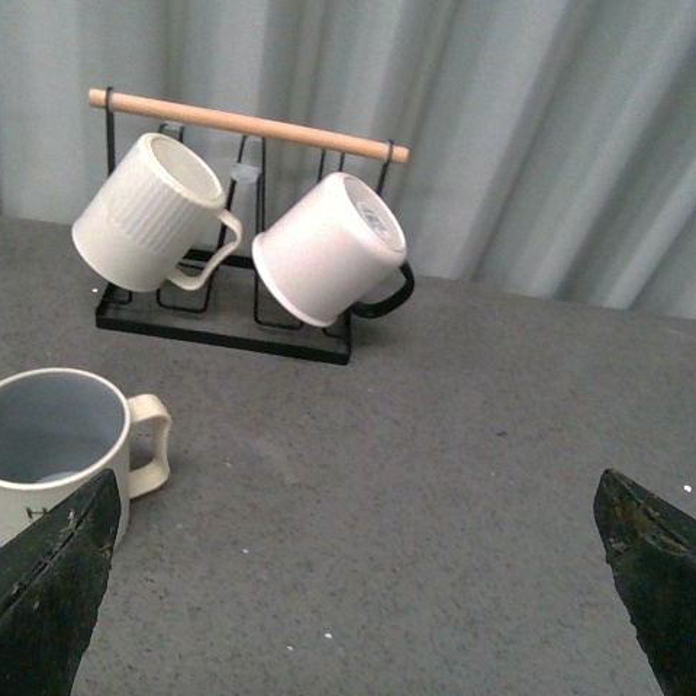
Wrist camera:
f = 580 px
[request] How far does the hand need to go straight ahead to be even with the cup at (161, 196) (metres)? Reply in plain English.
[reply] Projected onto the approach axis, the distance from the fingertips to the cup at (161, 196) comes to 0.328 m.
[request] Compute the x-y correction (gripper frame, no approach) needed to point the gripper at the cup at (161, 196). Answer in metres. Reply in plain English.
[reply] To center the cup at (161, 196) on the tool axis, the gripper moves 0.106 m to the left and 0.036 m down.
